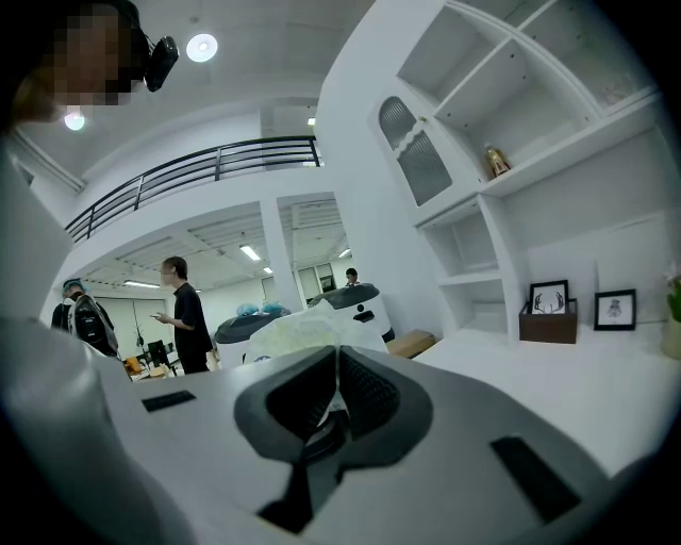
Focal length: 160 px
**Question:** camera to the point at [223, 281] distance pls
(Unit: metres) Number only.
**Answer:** 4.33

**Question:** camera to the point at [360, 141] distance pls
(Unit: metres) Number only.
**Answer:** 1.21

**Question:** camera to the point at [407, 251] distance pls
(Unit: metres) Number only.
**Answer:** 1.08

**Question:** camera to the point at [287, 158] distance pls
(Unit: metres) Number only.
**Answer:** 2.20

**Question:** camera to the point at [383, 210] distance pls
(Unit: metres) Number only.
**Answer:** 1.20

